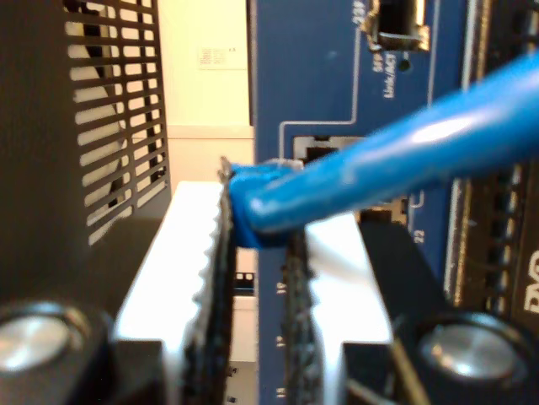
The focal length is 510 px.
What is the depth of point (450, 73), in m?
0.11
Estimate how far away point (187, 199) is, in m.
0.10
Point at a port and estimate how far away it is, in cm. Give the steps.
Location: (393, 25)
Endpoints: (361, 26), (427, 26)
Size in pixels = 427 − 361 = 66 px
Actual size ≈ 1.4 cm
Distance = focal length × actual size ÷ size in pixels = 510 × 1.4 ÷ 66 = 10.8 cm
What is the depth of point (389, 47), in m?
0.11
